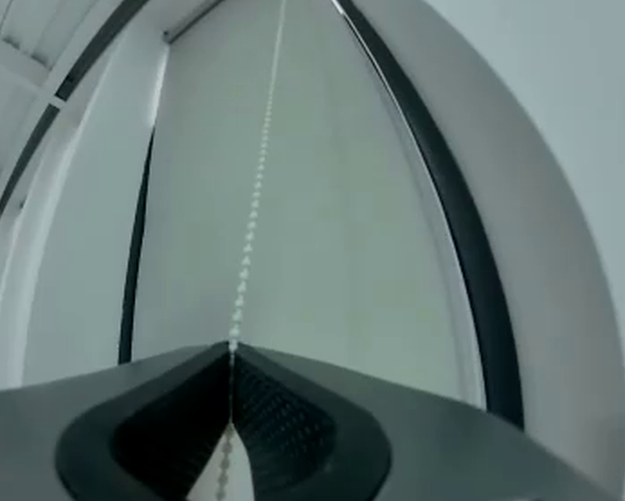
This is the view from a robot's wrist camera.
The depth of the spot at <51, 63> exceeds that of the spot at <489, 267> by 0.659 m.
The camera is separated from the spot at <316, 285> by 0.430 m.
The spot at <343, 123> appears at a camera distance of 0.469 m.
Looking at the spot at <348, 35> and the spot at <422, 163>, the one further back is the spot at <348, 35>.
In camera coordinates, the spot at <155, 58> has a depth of 0.847 m.
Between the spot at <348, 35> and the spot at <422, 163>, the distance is 0.361 m.
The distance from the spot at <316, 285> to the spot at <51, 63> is 2.142 m.
